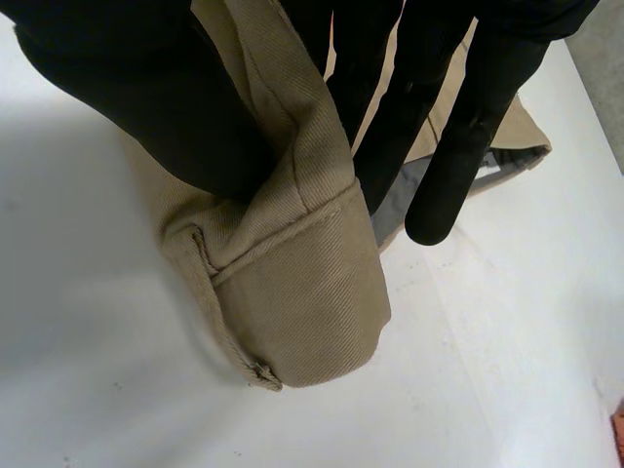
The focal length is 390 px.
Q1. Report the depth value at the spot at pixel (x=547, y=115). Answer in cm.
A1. 43.3 cm

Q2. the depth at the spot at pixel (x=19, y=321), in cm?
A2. 10.8 cm

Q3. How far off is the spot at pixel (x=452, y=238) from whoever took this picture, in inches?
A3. 9.8 in

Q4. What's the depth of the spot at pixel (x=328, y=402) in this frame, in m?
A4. 0.160 m

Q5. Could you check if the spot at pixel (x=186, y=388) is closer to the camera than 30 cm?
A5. yes

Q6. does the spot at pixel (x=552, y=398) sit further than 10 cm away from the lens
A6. yes

